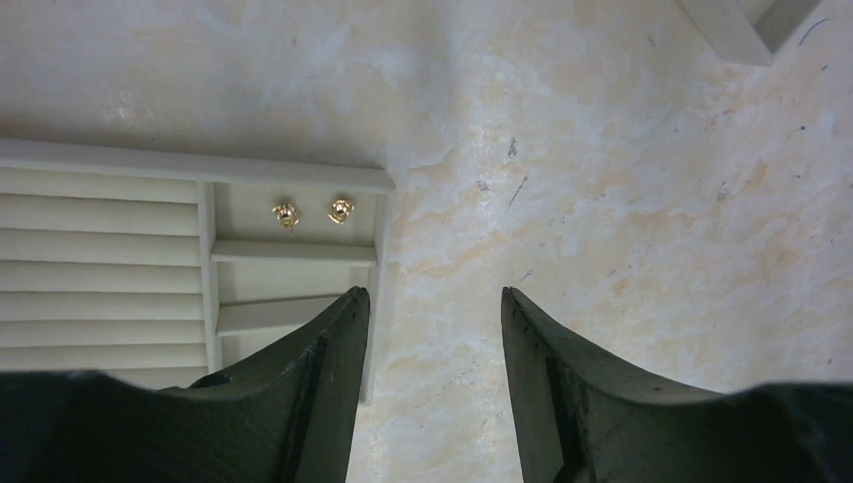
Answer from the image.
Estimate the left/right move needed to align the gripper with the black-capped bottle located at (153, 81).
I don't see a black-capped bottle.
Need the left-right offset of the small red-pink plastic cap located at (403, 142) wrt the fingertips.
I'd need a view that shows the small red-pink plastic cap, and this one doesn't.
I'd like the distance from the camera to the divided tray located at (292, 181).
about 18.9 cm
